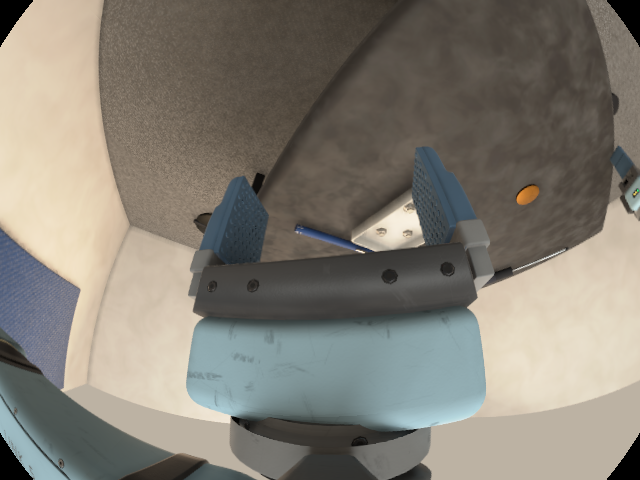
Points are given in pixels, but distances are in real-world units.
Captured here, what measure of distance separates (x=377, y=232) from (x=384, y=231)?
0.013 metres

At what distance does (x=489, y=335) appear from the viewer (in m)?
2.021

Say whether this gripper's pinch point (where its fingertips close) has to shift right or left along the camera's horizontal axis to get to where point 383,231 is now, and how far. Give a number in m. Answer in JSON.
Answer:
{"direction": "right", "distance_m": 0.109}

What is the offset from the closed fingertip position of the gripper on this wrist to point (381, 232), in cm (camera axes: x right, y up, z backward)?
(10.5, -1.9, -27.1)

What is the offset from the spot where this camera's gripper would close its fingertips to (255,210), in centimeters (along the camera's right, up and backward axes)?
(-4.6, -1.5, -0.5)

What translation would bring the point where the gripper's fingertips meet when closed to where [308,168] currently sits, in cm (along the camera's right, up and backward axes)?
(-2.3, 6.5, -16.8)

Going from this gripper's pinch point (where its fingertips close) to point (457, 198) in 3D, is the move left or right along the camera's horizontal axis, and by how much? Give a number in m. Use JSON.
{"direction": "right", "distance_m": 0.048}

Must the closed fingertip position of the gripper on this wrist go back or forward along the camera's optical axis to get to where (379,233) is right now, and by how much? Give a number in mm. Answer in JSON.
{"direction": "forward", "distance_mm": 273}

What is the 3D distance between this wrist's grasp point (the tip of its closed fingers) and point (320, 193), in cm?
21.4

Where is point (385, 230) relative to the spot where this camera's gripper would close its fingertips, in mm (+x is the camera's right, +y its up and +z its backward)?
(112, -15, -271)

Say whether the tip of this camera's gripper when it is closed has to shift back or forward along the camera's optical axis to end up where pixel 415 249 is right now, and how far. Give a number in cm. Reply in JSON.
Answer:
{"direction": "back", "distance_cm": 6.3}

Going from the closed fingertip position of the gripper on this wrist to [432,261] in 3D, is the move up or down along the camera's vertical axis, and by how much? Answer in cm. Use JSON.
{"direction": "down", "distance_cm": 3.9}

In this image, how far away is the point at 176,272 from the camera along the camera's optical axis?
7.018 feet

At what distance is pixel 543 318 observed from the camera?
1.477 m

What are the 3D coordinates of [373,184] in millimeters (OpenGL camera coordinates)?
(77, 80, -312)

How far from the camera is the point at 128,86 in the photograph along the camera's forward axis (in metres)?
0.704

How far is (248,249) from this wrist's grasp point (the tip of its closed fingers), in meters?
0.060

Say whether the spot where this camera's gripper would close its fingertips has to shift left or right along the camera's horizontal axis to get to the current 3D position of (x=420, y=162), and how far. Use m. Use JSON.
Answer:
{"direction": "right", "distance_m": 0.042}
